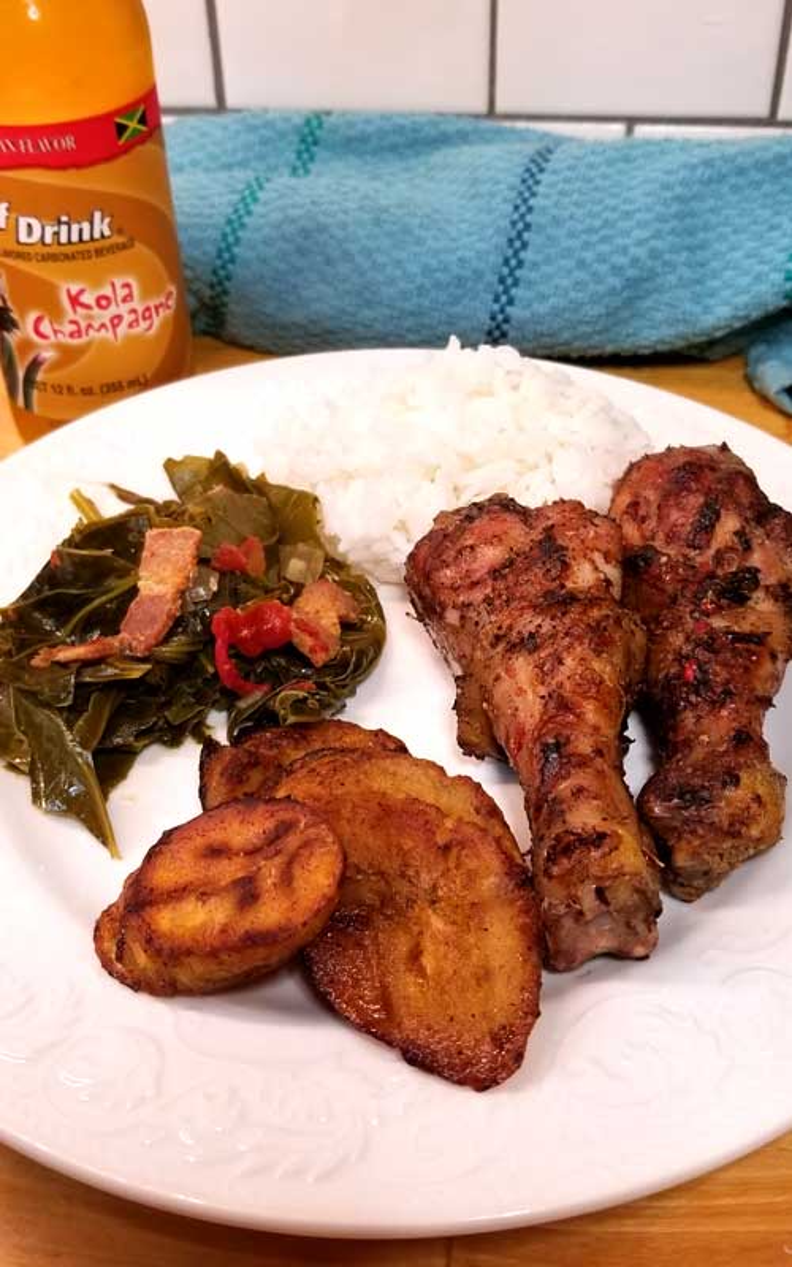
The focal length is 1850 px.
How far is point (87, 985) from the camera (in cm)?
36.7
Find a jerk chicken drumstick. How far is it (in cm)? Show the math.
Location: (548, 702)
Endpoints: (495, 496), (615, 952)
Apparent span = √((615 - 495)² + (952 - 496)²) = 472 px
Actual span ≈ 10.3 cm
Depth = focal length · actual span / apparent span = 1850 · 10.3 / 472 = 40.4 cm
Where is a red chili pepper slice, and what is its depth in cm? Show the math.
Location: (247, 639)
Endpoints: (220, 680), (274, 599)
Apparent span = √((274 - 220)² + (680 - 599)²) = 97 px
Actual span ≈ 2.3 cm
Depth = focal length · actual span / apparent span = 1850 · 2.3 / 97 = 43.9 cm
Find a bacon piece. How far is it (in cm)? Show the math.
Location: (146, 602)
Endpoints: (46, 667), (200, 534)
Apparent span = √((200 - 46)² + (667 - 534)²) = 203 px
Actual span ≈ 4.8 cm
Depth = focal length · actual span / apparent span = 1850 · 4.8 / 203 = 43.7 cm
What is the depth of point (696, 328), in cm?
55.4
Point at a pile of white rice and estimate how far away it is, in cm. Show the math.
Location: (442, 444)
Endpoints: (262, 466), (635, 425)
Apparent span = √((635 - 262)² + (466 - 425)²) = 375 px
Actual span ≈ 9.9 cm
Depth = focal length · actual span / apparent span = 1850 · 9.9 / 375 = 48.8 cm
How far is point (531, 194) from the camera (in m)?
0.550
